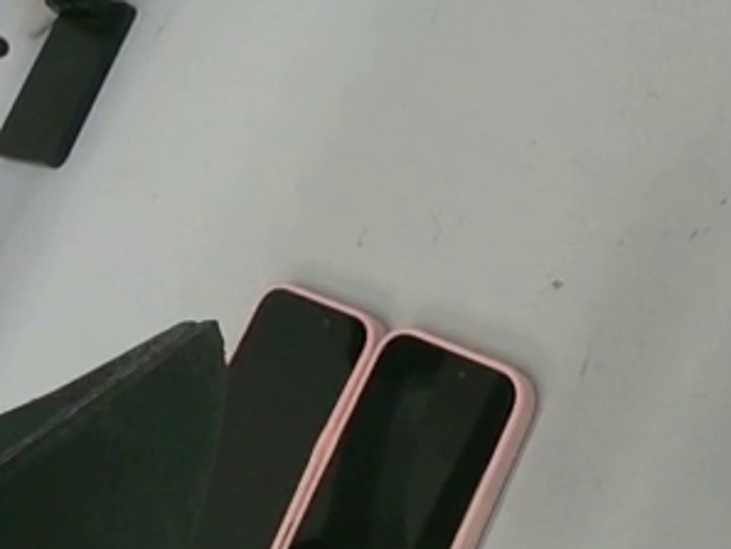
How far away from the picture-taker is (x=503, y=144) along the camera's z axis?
0.414 m

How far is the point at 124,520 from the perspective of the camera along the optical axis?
11.9 centimetres

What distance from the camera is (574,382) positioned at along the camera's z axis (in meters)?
0.355

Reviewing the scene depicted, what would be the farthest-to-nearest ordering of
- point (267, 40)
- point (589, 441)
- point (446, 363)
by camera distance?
point (267, 40) → point (446, 363) → point (589, 441)

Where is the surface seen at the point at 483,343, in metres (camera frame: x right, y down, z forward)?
(0.048, 0.027, 0.384)

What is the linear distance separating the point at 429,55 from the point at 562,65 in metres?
0.076

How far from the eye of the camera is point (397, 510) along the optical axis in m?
0.373

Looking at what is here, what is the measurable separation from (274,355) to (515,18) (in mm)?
189

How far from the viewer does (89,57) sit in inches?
24.37

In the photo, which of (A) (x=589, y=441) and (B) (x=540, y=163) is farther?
(B) (x=540, y=163)

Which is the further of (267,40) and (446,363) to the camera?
(267,40)

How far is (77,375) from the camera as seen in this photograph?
1.729 feet

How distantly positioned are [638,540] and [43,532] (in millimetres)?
260

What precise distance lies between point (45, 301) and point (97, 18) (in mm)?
187

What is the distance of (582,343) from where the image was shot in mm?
358

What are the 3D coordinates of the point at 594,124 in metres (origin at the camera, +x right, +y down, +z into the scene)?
(0.095, -0.062, 0.390)

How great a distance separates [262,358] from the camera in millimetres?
444

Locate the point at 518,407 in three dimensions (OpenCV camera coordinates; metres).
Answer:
(0.057, 0.049, 0.356)

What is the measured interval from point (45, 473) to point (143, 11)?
56.3 centimetres

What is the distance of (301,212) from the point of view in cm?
47.2

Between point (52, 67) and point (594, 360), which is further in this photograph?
point (52, 67)

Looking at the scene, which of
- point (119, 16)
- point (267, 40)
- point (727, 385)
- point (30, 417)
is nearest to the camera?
point (30, 417)

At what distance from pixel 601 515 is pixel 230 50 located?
0.345m
